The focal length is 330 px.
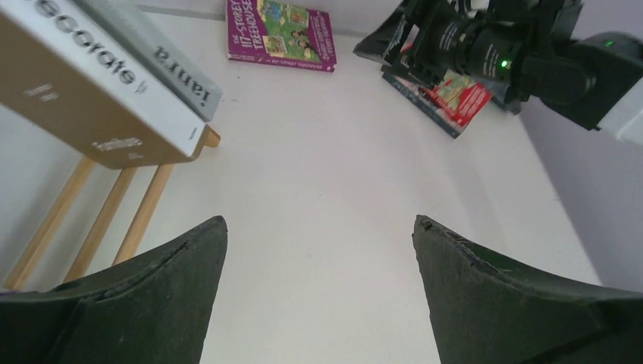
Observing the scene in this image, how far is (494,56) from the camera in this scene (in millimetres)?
315

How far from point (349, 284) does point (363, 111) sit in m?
0.32

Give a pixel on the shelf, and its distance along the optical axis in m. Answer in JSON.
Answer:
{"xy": [114, 211], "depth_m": 0.372}

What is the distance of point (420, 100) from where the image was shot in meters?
0.65

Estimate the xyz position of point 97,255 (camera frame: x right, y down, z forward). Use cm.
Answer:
(-26.6, 8.6, 38.0)

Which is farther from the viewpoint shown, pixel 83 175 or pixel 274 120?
pixel 274 120

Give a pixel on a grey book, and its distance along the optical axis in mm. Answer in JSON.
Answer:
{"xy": [152, 53], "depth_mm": 291}

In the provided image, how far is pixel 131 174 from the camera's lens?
1.280 ft

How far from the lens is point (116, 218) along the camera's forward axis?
403mm

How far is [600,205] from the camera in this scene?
0.67 meters

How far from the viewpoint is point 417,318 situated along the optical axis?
0.47 meters

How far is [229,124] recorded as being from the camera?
508 millimetres

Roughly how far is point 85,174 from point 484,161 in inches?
26.39

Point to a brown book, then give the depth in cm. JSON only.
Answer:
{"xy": [68, 98], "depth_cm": 27.0}

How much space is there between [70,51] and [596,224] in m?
0.89

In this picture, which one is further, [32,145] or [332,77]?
[332,77]

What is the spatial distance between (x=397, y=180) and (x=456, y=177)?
13.3cm

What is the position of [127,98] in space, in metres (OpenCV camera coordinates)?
(-0.160, -0.069, 0.264)

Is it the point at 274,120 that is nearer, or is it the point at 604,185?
the point at 274,120

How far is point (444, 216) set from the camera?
56.9 cm
